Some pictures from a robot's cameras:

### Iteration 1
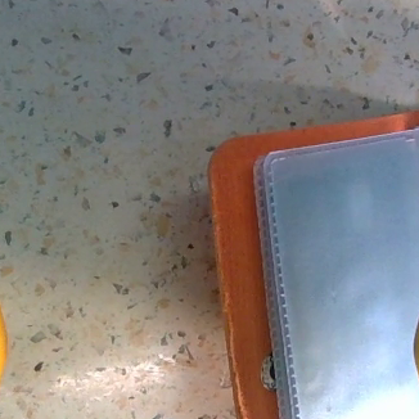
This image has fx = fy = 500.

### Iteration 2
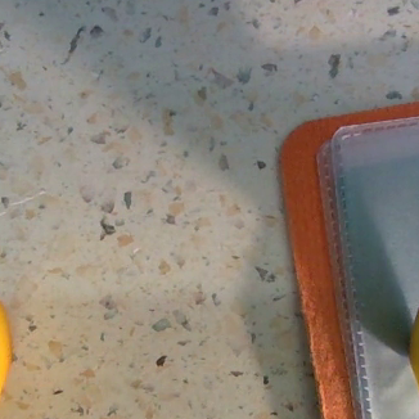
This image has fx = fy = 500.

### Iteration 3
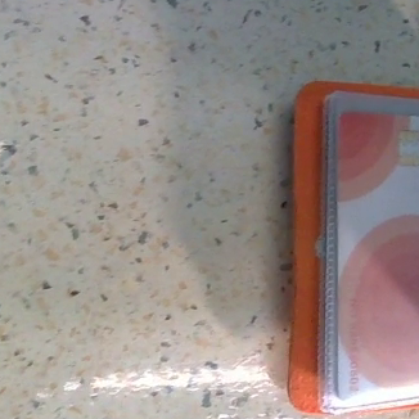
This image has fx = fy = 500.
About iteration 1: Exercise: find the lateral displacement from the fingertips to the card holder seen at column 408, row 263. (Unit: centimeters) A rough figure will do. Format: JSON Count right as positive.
{"right_cm": 5}

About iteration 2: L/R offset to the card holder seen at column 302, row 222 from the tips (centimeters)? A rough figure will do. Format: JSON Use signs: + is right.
{"right_cm": 2}

